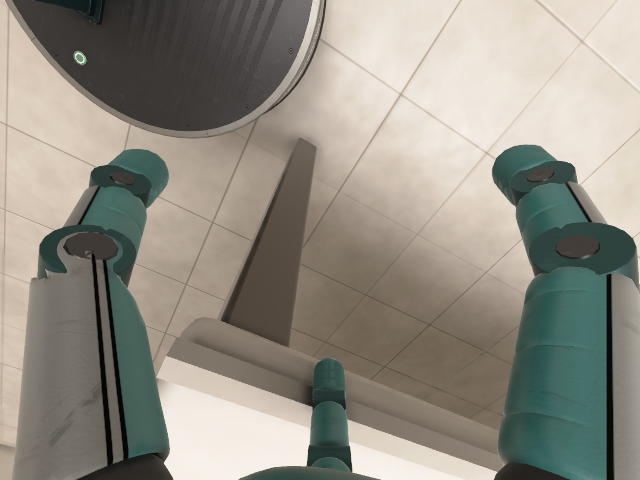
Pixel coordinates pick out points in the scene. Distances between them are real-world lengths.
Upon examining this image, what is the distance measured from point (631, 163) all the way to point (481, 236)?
0.427 metres

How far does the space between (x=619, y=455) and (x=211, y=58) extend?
0.632 m

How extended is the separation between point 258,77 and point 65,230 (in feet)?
1.791

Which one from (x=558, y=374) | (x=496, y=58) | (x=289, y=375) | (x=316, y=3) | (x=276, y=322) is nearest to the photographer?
(x=558, y=374)

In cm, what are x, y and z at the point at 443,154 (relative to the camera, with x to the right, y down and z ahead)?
(34.9, -24.1, 83.3)

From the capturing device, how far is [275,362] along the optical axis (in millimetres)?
193

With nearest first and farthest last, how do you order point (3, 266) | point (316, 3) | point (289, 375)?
point (289, 375) → point (316, 3) → point (3, 266)

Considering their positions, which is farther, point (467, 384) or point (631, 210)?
point (467, 384)

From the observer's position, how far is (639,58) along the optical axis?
70.8cm

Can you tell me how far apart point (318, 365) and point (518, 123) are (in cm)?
89.5

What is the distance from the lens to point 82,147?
0.849m

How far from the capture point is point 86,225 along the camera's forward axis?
0.074m

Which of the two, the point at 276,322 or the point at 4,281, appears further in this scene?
the point at 4,281

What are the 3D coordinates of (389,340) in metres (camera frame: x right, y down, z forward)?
(0.287, 0.415, 1.219)

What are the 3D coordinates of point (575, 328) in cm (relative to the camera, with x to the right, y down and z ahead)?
(4.6, 1.6, 5.4)

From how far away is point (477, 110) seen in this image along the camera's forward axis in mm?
774

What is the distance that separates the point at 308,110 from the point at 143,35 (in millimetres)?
390

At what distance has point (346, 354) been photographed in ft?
4.163

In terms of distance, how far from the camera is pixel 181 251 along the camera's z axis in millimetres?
1021

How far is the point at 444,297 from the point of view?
1.096 m

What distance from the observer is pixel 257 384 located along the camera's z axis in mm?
159

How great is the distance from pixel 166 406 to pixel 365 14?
820 mm
